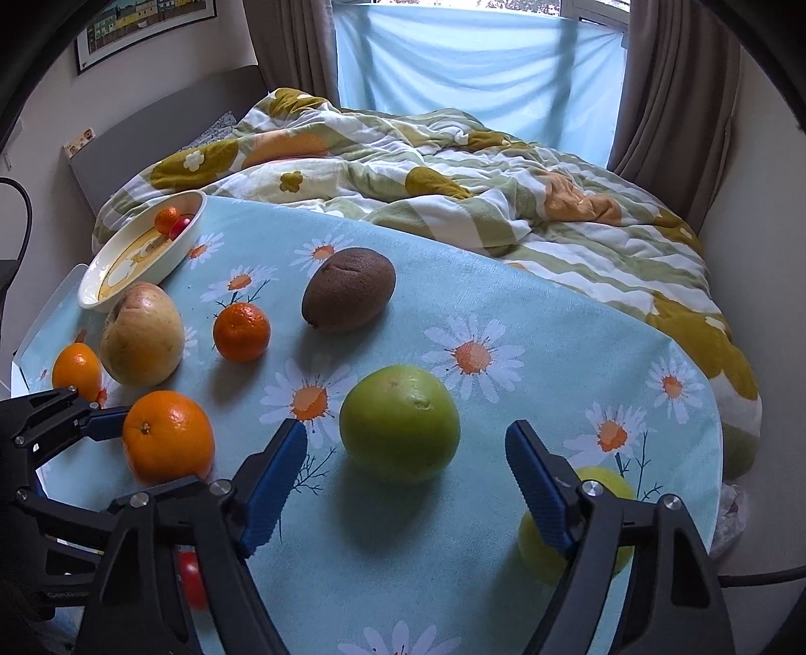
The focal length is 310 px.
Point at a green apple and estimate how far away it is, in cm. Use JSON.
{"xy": [398, 419], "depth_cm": 11.5}
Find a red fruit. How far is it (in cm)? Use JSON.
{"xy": [177, 228], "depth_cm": 24.9}
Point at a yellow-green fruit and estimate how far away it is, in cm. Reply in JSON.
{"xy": [547, 565], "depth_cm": 9.0}
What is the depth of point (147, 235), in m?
0.294
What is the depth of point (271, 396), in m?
0.170
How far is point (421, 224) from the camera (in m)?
0.458
